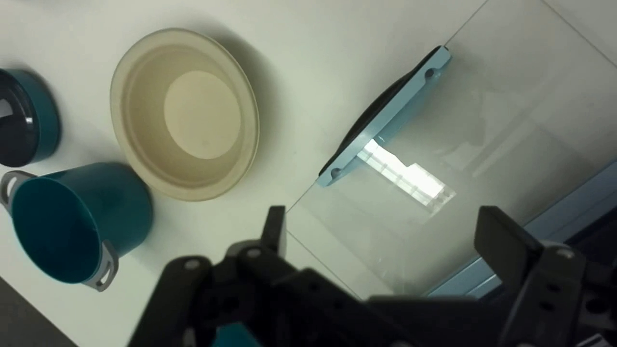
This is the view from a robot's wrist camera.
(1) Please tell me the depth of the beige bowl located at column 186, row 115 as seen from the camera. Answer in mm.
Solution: 366
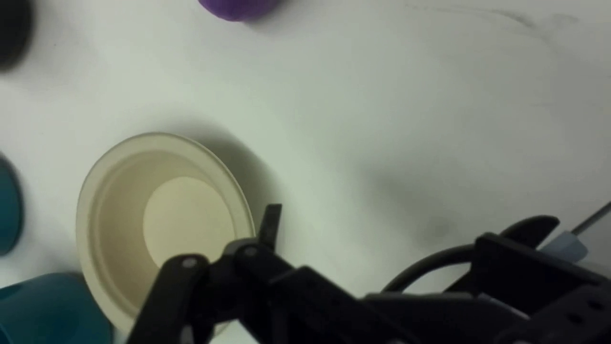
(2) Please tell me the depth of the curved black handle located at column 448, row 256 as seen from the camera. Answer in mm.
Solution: 221
